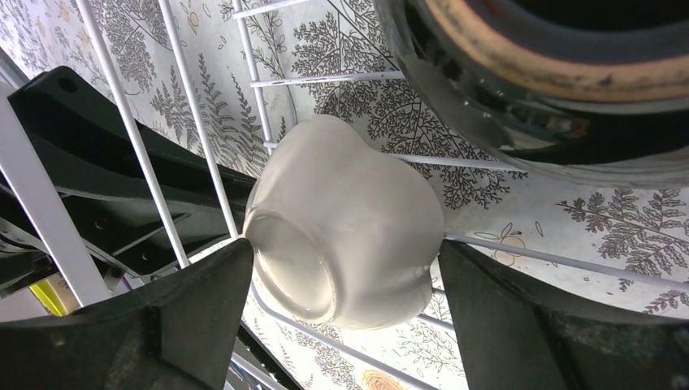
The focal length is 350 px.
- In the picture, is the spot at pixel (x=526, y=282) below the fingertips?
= yes
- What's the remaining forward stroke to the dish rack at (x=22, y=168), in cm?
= 0.6
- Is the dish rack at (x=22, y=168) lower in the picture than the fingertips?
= no
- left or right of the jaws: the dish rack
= left
